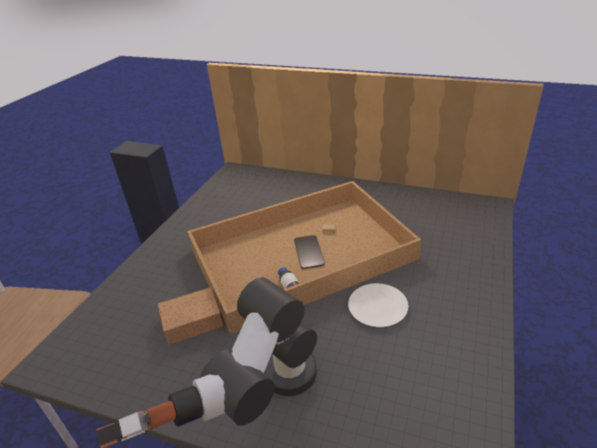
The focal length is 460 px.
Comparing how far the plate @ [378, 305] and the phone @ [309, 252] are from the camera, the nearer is the plate.
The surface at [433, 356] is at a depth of one hundred nine centimetres.
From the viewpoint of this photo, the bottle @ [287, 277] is one hundred twenty-nine centimetres away.
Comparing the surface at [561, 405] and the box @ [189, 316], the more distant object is the surface at [561, 405].
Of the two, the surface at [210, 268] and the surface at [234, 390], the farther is the surface at [210, 268].
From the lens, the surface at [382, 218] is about one hundred fifty centimetres away.
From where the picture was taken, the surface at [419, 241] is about one hundred thirty-four centimetres away.
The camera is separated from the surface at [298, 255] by one hundred forty-two centimetres.
